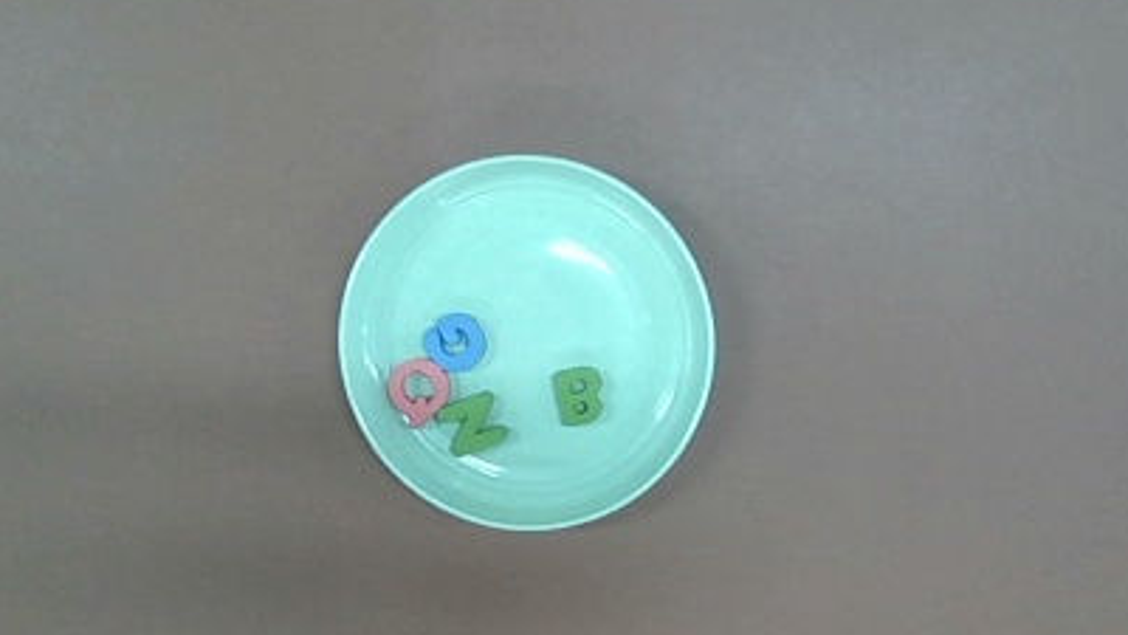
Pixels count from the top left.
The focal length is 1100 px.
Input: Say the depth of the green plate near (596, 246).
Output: 58.9 centimeters
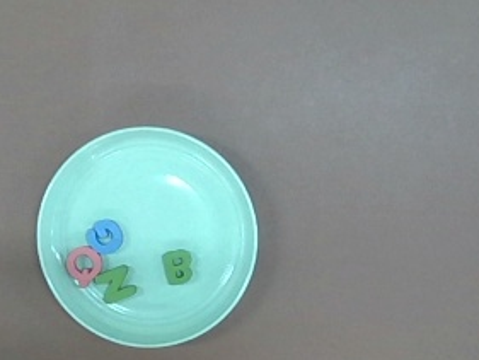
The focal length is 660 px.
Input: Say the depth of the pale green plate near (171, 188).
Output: 60.5 centimeters
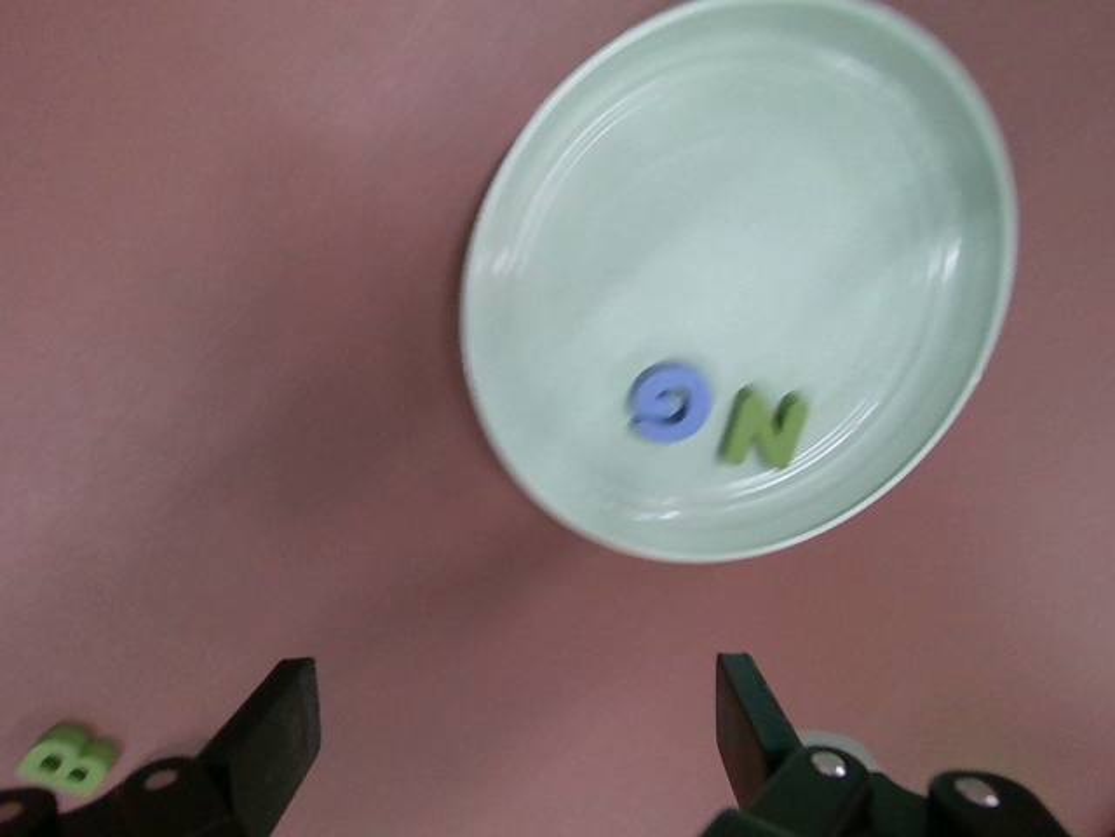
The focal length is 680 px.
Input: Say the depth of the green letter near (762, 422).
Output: 27.0 centimeters
